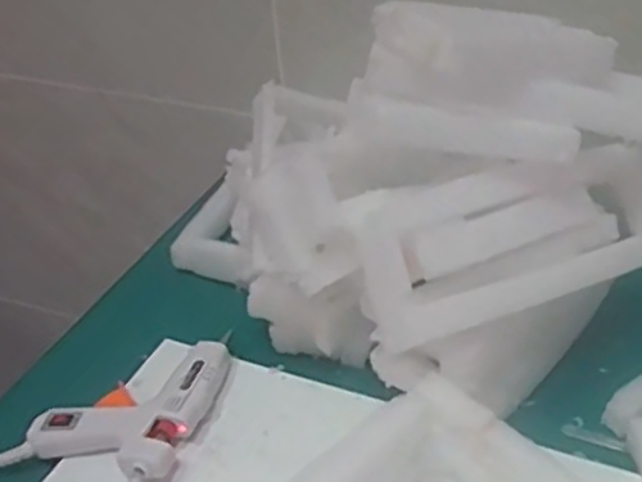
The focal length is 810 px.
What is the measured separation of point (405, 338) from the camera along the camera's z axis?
504mm

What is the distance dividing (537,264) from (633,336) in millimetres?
167

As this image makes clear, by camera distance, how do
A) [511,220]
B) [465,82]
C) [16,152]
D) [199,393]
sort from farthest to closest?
[16,152] → [199,393] → [511,220] → [465,82]

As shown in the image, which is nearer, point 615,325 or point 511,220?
point 511,220

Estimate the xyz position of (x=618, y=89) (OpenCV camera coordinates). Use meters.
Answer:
(0.206, -0.105, 0.539)

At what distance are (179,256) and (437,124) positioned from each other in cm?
34.0

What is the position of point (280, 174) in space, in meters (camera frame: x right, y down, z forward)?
(-0.025, -0.044, 0.528)

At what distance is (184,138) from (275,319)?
1.944ft

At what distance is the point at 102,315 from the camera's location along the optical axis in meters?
0.748

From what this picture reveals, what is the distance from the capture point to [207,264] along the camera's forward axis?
751mm

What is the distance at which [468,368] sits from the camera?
1.767 feet

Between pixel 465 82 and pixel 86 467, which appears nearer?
pixel 465 82

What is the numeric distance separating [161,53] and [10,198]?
1.075 feet

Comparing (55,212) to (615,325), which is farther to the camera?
(55,212)

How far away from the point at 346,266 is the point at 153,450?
181mm

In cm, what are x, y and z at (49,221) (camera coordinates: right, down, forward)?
(-43.3, -3.2, 135.0)

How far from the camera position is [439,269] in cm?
51.9

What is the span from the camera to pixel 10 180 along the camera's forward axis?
1288 mm

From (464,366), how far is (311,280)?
0.387ft

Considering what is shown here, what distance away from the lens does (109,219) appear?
1314 mm

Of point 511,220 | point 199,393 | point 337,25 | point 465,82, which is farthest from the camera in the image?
point 337,25

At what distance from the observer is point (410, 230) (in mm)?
509

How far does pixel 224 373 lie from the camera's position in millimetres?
636
